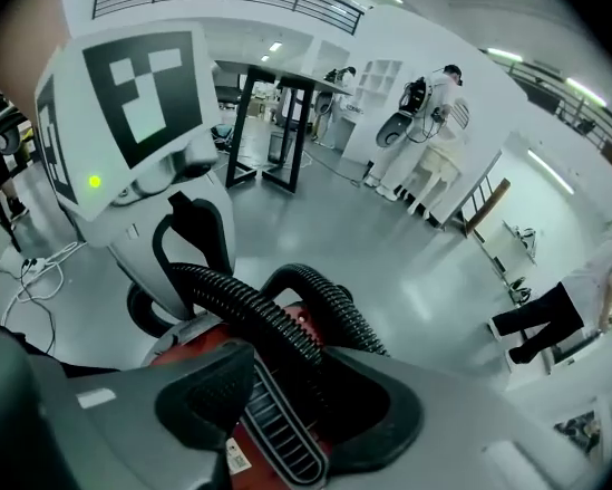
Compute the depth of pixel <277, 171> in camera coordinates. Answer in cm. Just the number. 151.0
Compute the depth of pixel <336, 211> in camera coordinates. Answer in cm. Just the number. 131.8
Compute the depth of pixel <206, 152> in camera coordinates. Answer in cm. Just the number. 8.8
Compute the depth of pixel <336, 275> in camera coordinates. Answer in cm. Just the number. 85.4
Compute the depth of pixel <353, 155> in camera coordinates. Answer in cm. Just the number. 282.8
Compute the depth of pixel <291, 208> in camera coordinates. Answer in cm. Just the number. 115.3
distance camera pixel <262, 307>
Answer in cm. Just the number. 12.8
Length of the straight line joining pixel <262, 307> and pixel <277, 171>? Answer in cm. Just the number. 158.3
